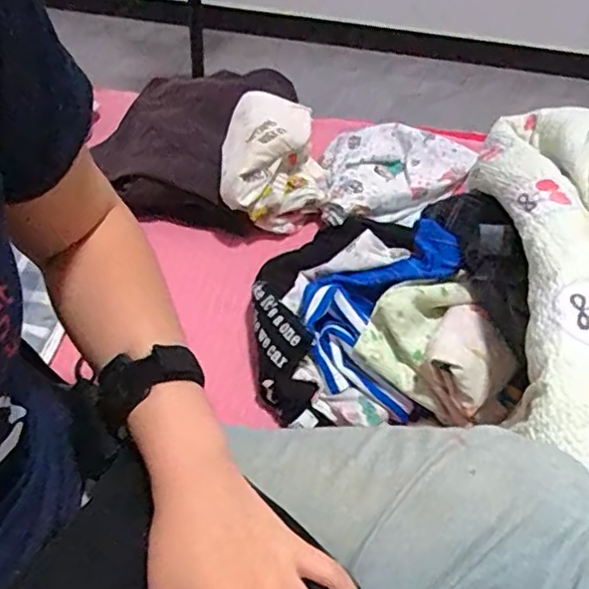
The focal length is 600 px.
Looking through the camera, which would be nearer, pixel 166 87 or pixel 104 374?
pixel 104 374

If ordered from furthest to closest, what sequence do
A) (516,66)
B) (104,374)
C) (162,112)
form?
1. (516,66)
2. (162,112)
3. (104,374)

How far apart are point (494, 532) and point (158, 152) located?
2.173 feet

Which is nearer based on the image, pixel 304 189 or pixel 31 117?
pixel 31 117

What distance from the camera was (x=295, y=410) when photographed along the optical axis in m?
0.643

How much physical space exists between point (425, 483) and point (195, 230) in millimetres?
534

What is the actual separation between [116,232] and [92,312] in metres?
0.062

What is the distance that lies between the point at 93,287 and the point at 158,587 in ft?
0.647

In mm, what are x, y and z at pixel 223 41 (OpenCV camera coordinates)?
(-276, -982, 2338)

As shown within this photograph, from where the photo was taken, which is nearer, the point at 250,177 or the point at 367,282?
the point at 367,282

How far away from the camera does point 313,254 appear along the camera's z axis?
0.747 m

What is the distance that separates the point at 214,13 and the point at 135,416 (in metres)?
1.987

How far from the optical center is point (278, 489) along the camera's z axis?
1.461 feet

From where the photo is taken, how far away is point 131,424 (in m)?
0.386

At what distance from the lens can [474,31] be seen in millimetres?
2074

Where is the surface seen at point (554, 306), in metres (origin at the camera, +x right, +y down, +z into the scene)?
(0.218, 0.010, 0.506)

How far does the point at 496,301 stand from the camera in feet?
2.163

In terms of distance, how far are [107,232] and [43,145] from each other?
12.7cm

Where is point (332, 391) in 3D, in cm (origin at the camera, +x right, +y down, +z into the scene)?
(4.2, 10.6, 65.9)

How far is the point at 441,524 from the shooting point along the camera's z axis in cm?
40.2

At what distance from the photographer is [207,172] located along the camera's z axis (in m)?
0.817

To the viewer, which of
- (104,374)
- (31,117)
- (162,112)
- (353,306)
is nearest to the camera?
(31,117)

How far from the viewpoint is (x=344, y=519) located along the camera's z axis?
1.388 ft
